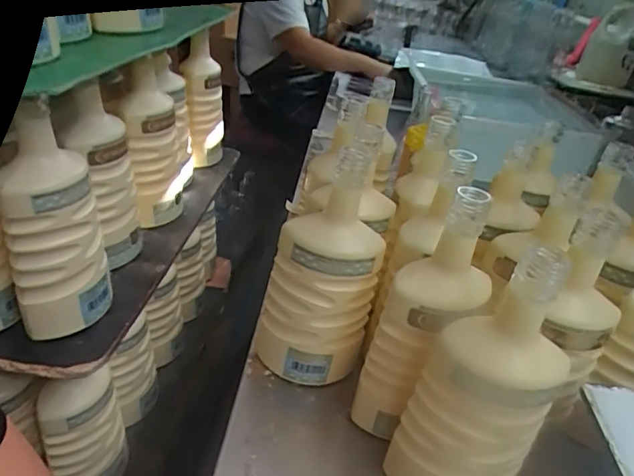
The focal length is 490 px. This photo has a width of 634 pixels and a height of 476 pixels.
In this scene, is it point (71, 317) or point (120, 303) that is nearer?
point (71, 317)

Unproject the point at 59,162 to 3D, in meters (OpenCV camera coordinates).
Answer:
(-0.226, -0.067, 0.433)

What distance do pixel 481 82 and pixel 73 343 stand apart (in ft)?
2.755

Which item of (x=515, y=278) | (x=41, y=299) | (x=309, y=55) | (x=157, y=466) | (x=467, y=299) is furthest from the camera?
(x=309, y=55)

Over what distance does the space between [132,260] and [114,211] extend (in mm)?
74

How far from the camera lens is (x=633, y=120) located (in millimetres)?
885

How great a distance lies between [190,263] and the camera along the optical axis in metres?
0.830

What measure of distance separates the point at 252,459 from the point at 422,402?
0.545 ft

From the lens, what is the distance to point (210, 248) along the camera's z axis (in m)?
0.957

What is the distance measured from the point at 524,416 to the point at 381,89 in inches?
15.13

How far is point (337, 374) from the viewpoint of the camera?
1.730 feet

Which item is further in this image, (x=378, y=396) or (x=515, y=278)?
(x=378, y=396)

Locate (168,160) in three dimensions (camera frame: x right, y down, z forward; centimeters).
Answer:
(-19.1, -10.0, 63.4)

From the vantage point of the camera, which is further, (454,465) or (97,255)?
(97,255)

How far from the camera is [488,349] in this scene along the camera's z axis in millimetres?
360

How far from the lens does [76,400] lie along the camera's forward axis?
549 millimetres

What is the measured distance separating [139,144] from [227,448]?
0.366m

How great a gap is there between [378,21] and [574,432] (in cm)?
68.5

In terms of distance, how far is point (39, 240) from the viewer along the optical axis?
438 mm

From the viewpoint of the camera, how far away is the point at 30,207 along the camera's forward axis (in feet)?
1.363

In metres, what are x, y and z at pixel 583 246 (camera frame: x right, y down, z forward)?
(0.224, 0.007, 0.415)

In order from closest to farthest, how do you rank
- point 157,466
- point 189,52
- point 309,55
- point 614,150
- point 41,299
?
point 41,299 < point 614,150 < point 189,52 < point 157,466 < point 309,55

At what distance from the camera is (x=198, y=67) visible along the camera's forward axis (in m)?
0.719
